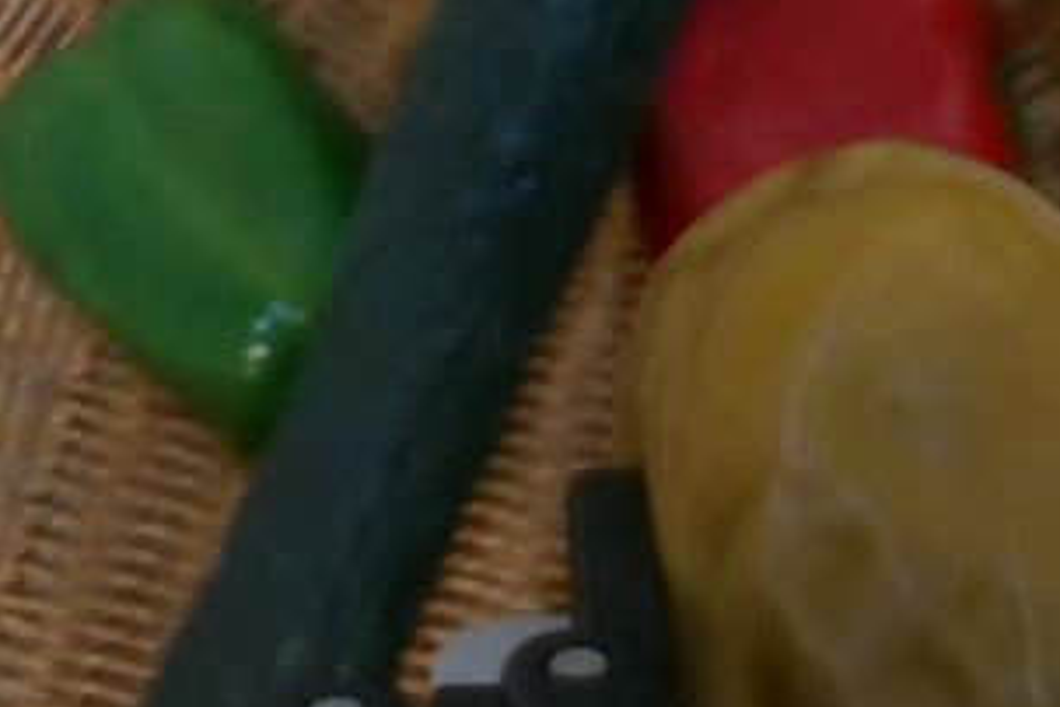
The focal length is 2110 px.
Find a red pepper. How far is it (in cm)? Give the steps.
Pixel: (816, 50)
Edges: (654, 116), (991, 34)
Apparent size = √((991 - 654)² + (116 - 34)²) = 347 px
Physical size ≈ 5.7 cm
Depth = focal length · physical size / apparent size = 2110 · 5.7 / 347 = 34.7 cm
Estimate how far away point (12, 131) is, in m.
0.42
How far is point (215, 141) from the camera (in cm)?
40.5
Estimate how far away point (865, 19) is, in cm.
34.3
